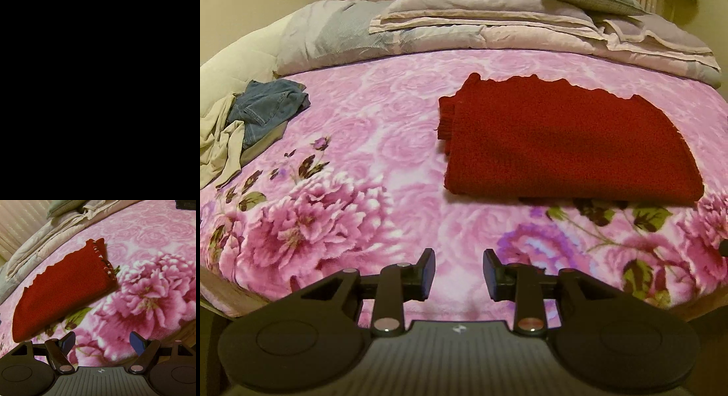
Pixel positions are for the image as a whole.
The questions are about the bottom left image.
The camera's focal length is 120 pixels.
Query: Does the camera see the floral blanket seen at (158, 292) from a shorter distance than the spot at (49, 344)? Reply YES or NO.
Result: NO.
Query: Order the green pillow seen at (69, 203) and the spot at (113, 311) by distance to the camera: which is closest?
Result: The spot at (113, 311).
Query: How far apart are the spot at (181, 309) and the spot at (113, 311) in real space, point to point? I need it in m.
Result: About 0.138m.
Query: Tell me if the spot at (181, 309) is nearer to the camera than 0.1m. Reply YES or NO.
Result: NO.
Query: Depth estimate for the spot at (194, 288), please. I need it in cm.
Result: About 18.3cm.
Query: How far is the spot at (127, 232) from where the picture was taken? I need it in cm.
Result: About 41.2cm.
